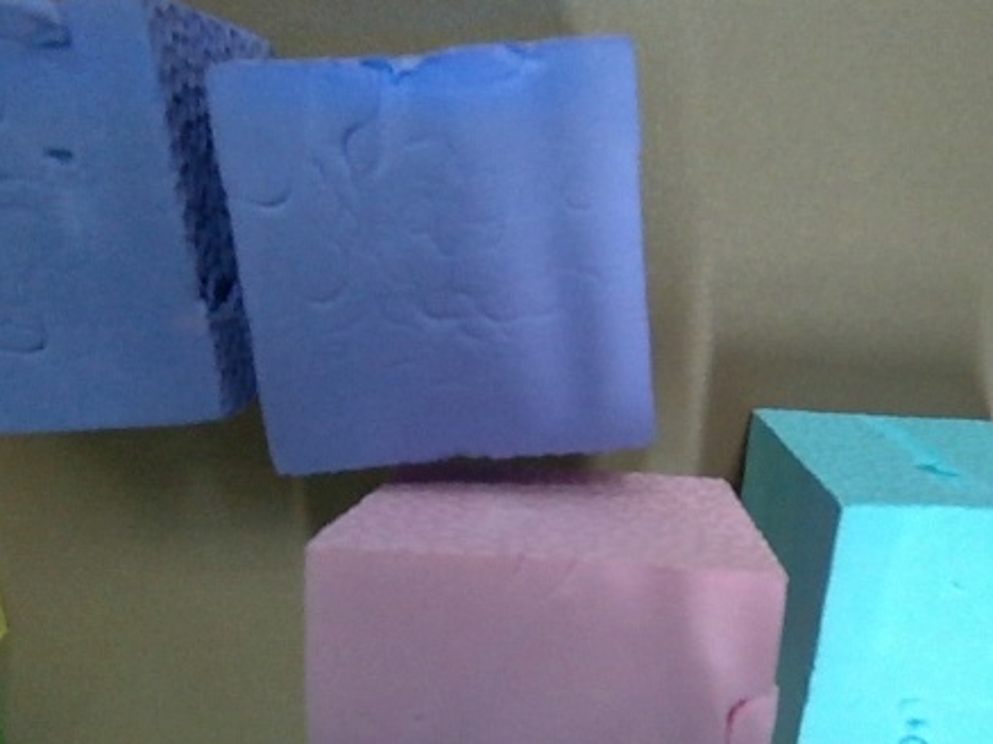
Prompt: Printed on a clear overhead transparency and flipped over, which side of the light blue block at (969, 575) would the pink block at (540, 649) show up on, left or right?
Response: Right

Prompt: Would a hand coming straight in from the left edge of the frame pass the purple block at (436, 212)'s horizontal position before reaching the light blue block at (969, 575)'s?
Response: Yes

